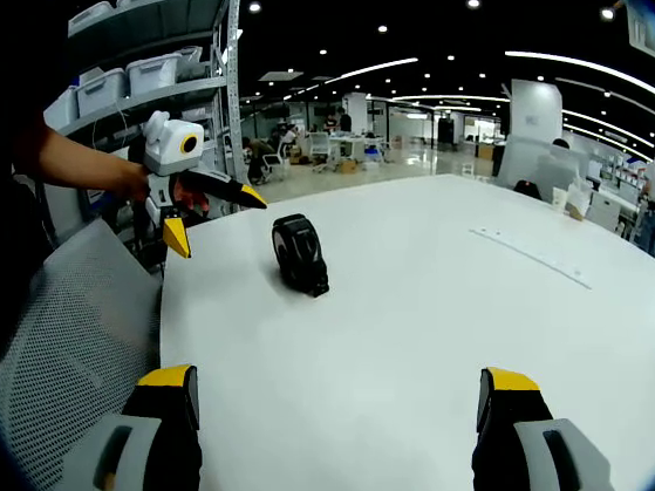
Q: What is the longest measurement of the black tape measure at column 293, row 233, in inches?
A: 4.0 in
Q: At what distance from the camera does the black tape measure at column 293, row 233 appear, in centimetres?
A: 29.9 cm
